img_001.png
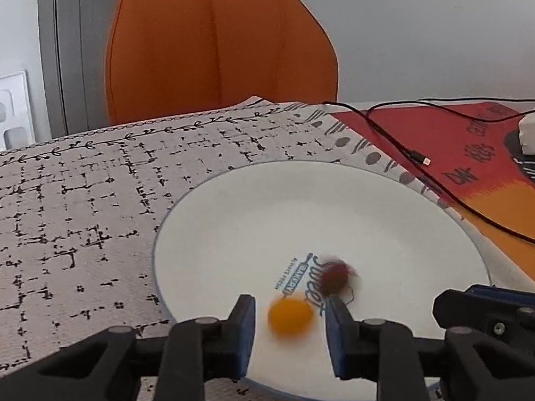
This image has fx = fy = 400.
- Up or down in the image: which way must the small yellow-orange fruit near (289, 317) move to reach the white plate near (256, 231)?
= up
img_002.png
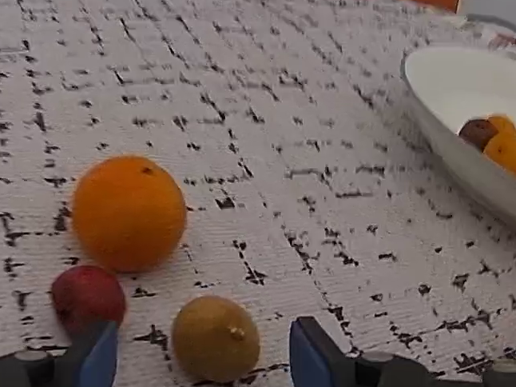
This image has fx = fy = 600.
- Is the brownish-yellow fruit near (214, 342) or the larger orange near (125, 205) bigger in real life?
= larger orange
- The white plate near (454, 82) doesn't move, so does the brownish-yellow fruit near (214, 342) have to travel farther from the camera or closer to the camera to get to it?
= farther
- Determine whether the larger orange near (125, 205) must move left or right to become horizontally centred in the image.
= right
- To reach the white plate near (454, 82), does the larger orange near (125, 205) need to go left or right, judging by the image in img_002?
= right
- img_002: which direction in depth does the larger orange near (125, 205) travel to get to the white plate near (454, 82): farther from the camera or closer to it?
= farther
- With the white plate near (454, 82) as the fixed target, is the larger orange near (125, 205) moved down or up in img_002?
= up
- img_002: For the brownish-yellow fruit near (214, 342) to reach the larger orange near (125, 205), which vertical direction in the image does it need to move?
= up
